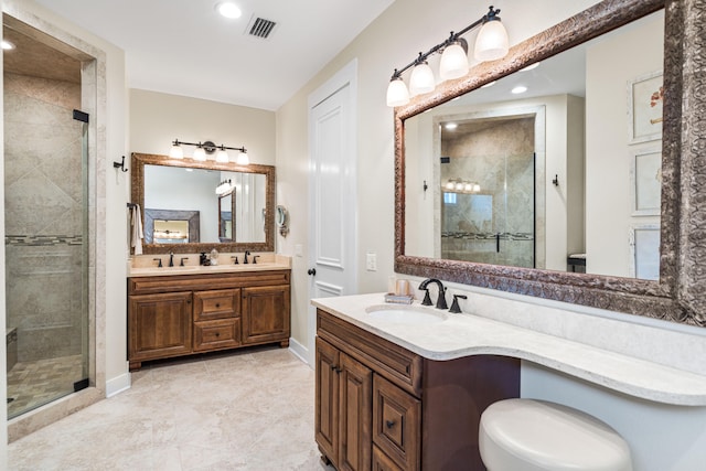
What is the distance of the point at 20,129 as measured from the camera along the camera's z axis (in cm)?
313

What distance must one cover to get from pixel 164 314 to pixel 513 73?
333 cm

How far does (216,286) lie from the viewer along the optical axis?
3572 millimetres

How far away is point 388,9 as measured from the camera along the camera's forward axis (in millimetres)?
2348

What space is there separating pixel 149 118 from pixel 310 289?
2414 millimetres

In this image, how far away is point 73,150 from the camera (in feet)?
9.52

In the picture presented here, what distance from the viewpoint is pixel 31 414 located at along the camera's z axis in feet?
7.62

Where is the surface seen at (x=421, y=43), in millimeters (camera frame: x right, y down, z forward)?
(388, -1080, 2053)

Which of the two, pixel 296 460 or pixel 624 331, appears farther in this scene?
pixel 296 460

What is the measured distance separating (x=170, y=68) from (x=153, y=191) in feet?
4.04

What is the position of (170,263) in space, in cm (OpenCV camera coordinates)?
(-190, 29, 380)

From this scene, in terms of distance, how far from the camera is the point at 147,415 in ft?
8.24

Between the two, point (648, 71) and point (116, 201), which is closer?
point (648, 71)

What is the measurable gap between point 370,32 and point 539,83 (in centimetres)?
147

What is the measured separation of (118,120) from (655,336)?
3.48 m

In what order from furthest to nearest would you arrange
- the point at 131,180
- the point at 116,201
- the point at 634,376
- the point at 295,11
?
the point at 131,180
the point at 116,201
the point at 295,11
the point at 634,376

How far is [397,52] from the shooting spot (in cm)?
226

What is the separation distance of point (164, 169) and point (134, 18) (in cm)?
163

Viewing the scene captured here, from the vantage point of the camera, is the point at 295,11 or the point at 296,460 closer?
the point at 296,460

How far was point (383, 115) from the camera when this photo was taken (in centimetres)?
239

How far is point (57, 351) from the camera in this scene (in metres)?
3.12

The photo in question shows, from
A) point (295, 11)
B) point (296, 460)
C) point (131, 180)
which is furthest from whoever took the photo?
point (131, 180)

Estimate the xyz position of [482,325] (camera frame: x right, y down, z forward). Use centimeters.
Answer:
(55, 38, 154)
